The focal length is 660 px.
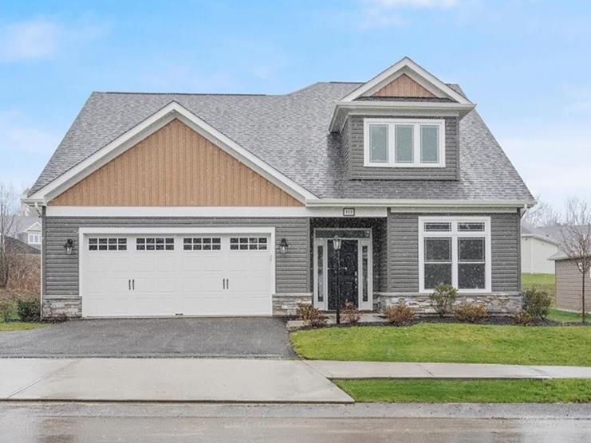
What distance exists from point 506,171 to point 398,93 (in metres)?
4.22

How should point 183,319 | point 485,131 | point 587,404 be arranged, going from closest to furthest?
point 587,404 → point 183,319 → point 485,131

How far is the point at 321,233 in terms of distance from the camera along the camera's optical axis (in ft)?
65.9

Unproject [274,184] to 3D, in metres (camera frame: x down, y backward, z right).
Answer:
(-1.04, -18.56, -0.59)

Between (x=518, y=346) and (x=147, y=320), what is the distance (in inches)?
364

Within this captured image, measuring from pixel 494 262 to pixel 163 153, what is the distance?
32.7 ft

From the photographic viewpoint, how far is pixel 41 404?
849cm

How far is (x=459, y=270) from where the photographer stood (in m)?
19.3

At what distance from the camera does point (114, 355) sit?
1222cm

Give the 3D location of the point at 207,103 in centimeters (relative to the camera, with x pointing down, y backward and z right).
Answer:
(-427, -2367, -317)

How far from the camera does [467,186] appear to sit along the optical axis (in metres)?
19.9

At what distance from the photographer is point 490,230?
1941 cm

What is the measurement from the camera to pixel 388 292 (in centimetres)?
1893

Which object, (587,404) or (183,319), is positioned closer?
(587,404)

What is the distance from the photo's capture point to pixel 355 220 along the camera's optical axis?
20.2 metres

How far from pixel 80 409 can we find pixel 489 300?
13.7 m

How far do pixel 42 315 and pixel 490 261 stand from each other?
12.7 metres

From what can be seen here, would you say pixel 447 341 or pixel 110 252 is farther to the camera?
pixel 110 252

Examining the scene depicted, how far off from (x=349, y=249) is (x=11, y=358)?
436 inches

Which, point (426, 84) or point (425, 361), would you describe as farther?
point (426, 84)

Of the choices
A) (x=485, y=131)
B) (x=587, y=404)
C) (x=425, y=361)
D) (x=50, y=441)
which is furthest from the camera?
(x=485, y=131)

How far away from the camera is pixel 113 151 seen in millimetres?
17950

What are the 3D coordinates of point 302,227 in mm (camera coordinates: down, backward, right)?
(169, -18719, 198)
